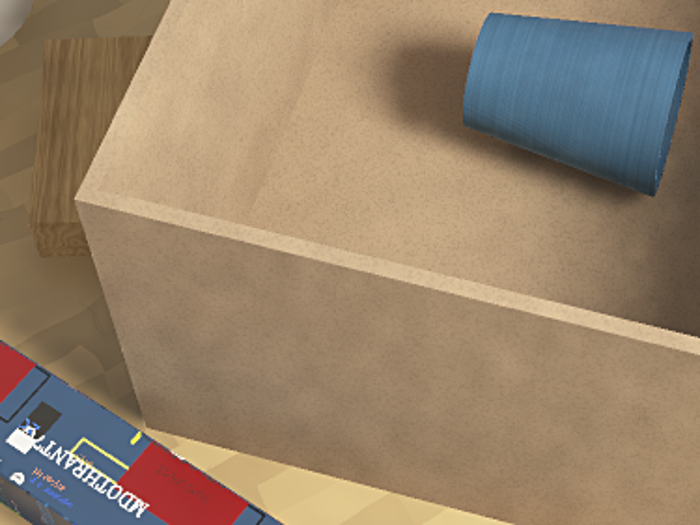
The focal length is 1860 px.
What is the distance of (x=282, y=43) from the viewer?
810 millimetres

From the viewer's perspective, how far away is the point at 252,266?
24.95 inches

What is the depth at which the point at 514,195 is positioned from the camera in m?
0.825

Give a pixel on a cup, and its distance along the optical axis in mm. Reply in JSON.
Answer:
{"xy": [581, 92], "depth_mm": 775}

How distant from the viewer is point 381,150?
0.841 metres

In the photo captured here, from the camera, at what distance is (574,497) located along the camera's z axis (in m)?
0.708

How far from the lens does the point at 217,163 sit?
761mm
